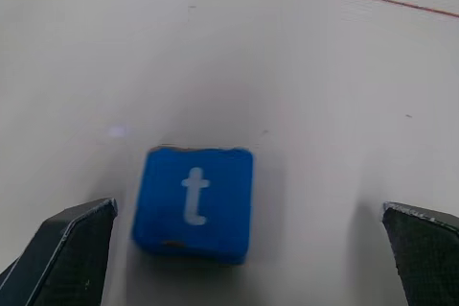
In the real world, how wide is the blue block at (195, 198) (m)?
0.028
